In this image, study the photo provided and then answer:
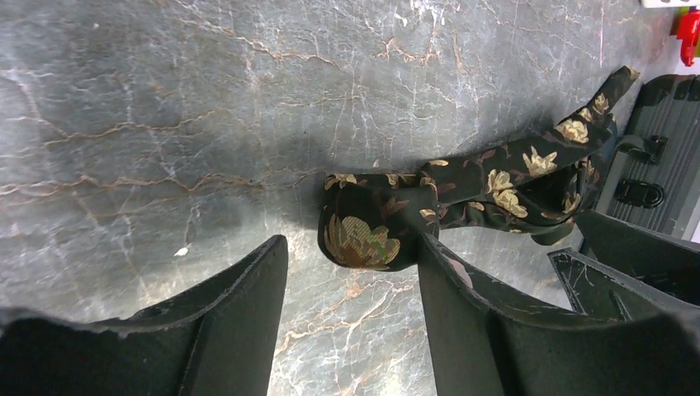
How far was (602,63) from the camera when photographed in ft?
1.228

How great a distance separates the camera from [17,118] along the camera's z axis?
0.101 metres

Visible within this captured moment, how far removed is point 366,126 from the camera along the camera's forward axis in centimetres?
18.6

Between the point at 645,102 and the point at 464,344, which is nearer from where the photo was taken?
the point at 464,344

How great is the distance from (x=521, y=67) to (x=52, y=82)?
0.280 m

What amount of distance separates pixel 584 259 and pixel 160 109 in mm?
231

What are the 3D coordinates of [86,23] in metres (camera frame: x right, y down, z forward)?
(-0.080, -0.052, 0.104)

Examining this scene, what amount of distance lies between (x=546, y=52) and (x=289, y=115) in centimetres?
24.3

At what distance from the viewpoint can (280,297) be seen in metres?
0.133

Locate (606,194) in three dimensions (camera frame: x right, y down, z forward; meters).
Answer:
(0.328, -0.006, 0.462)

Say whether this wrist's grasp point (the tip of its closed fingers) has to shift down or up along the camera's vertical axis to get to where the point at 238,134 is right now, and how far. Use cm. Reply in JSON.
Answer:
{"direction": "up", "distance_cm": 4.5}

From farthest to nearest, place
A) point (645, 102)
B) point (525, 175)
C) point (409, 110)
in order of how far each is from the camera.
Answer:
1. point (645, 102)
2. point (525, 175)
3. point (409, 110)

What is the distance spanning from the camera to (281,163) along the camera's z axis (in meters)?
0.160

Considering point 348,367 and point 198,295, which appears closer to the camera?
point 198,295

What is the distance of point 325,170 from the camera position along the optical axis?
17.7 cm

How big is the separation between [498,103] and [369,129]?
0.420ft

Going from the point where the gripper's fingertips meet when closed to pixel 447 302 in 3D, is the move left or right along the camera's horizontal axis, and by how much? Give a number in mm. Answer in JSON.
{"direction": "right", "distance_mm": 28}

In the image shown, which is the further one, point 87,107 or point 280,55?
point 280,55

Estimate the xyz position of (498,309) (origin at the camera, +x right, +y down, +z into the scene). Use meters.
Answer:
(0.029, 0.023, 0.073)

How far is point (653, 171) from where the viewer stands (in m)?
0.467

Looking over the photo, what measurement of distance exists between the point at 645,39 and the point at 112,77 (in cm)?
57.6

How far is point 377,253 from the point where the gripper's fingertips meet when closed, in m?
0.013

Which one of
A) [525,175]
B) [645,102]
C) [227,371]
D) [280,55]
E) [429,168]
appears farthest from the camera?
[645,102]

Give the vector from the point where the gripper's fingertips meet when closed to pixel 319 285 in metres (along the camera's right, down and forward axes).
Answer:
(-0.018, 0.029, 0.047)

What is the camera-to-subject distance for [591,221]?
0.261 meters

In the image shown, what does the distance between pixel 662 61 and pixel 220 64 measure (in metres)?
0.665

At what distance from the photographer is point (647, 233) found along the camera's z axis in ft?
0.790
